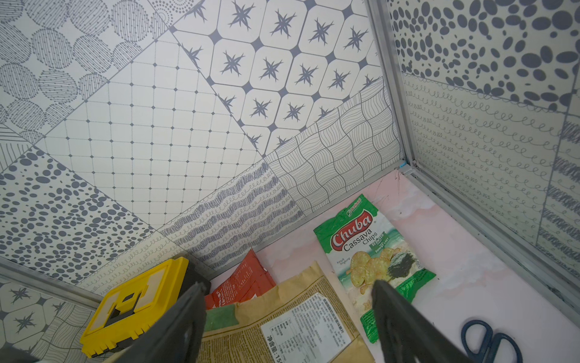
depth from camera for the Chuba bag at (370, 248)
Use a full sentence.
Measured from the camera, the Chuba bag at (370, 248) is 20.1 inches away.

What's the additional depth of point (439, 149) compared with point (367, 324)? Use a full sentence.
How much farther point (439, 149) is than point (367, 324) from the camera: 4.7 inches.

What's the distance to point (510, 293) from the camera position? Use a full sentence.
The distance from the camera to point (510, 293) comes out to 13.8 inches.

